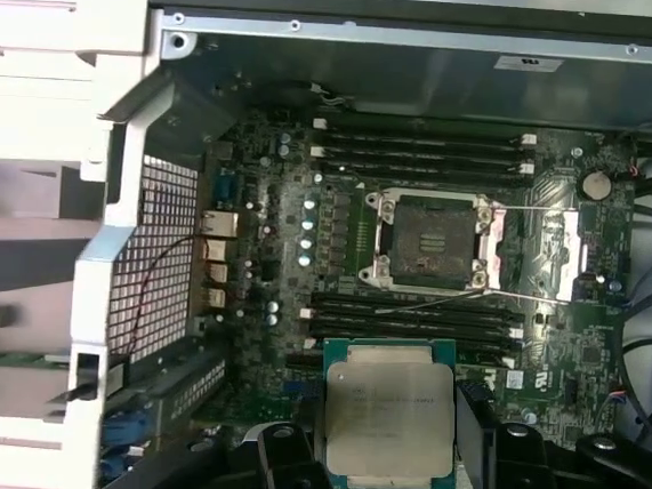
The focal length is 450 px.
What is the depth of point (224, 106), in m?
0.27
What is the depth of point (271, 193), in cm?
34.1
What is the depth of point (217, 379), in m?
0.32
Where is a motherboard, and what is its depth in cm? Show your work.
Pixel: (477, 234)
Opposite edges: (211, 265), (626, 287)
Span in the image = sqrt((626 - 211)^2 + (287 - 265)^2) = 416 px
Actual span ≈ 30.2 cm
Distance from the camera = focal length * actual span / span in the image = 450 * 30.2 / 416 = 32.7 cm
